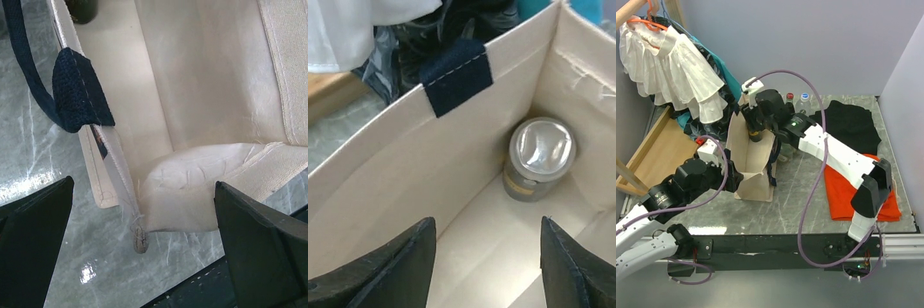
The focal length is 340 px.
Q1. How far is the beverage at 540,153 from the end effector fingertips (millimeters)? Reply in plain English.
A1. Distance from the fingertips to the beverage at 540,153: 144mm.

